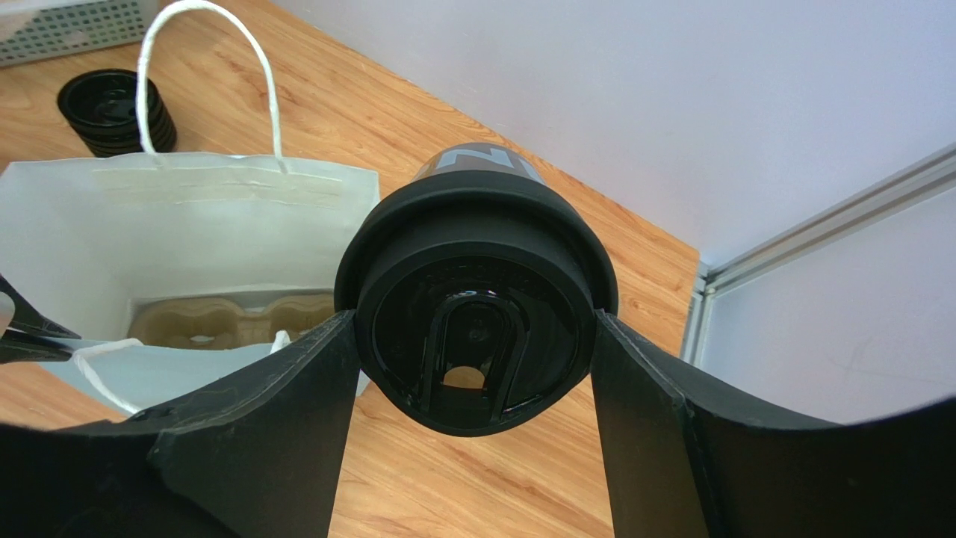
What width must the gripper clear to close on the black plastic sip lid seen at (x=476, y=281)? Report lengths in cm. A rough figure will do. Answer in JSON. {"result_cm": 8}
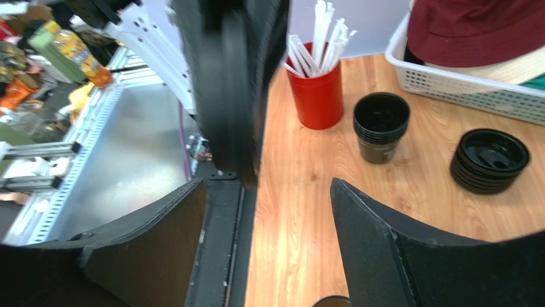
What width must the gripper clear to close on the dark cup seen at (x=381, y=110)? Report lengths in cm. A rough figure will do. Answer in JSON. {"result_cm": 8}
